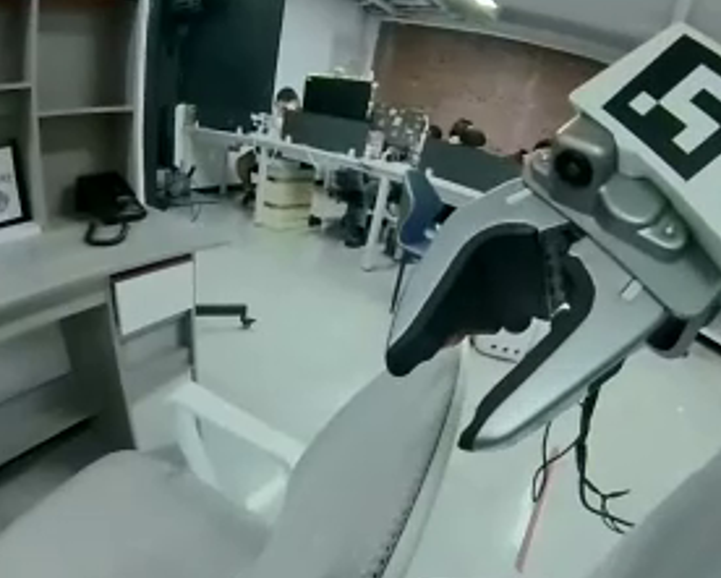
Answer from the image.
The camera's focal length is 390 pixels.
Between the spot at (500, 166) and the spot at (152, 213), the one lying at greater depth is the spot at (500, 166).
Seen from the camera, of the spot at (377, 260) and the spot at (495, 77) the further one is the spot at (495, 77).
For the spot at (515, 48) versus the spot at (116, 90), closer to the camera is the spot at (116, 90).
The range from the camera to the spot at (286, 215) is three hundred sixty-seven centimetres.
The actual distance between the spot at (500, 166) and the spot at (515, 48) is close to three hundred eighty-four centimetres.
